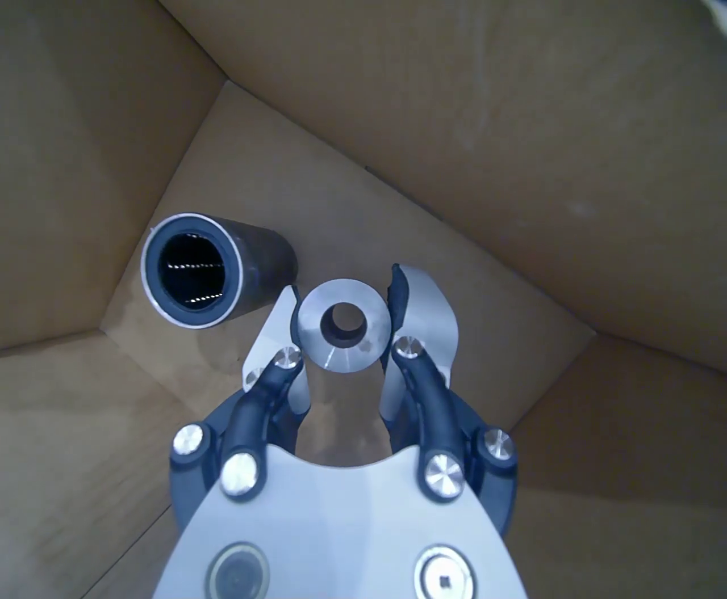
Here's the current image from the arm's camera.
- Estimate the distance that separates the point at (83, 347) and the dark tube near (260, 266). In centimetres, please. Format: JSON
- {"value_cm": 17.3}
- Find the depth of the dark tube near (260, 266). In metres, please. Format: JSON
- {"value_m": 0.127}
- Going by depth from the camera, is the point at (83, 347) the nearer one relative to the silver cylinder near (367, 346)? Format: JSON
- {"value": false}
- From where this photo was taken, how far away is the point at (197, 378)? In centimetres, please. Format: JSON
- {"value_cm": 19.9}
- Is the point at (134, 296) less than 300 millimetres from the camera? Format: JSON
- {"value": true}
